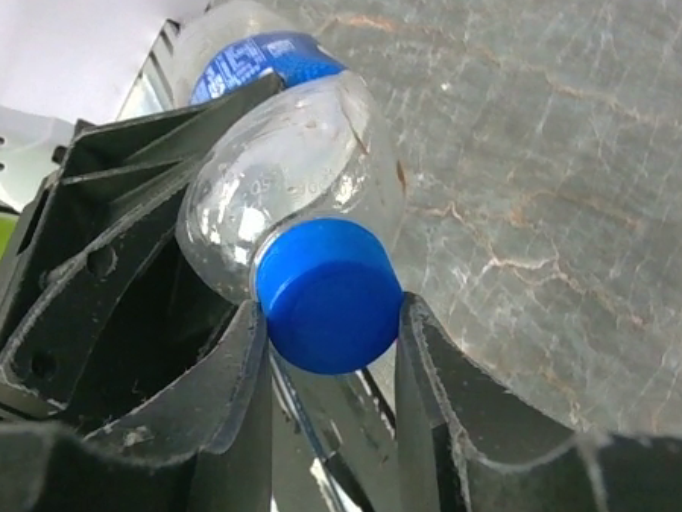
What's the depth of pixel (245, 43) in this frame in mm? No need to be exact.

approx. 235 millimetres

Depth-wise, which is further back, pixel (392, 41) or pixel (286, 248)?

pixel (392, 41)

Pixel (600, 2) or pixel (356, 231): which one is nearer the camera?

pixel (356, 231)

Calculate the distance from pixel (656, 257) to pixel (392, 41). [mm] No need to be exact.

approx. 246 millimetres

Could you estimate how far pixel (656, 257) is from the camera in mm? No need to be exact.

approx. 291 millimetres

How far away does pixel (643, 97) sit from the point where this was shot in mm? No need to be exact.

approx. 309 millimetres

